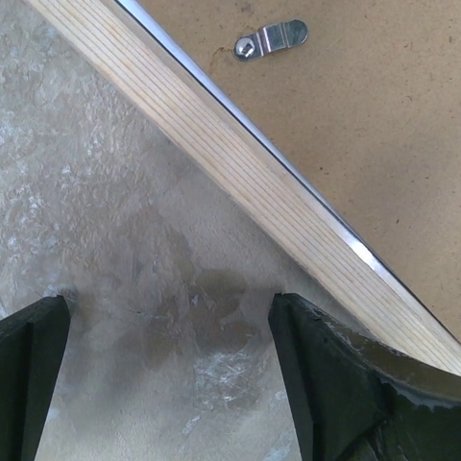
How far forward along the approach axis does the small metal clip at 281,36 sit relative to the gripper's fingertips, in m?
0.053 metres
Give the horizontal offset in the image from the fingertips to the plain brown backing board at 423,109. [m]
0.086 metres to the right
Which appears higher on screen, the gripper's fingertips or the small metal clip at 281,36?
the small metal clip at 281,36
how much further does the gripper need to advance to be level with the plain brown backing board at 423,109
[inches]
1.7 inches
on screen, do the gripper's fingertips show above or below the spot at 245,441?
above
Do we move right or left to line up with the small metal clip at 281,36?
right
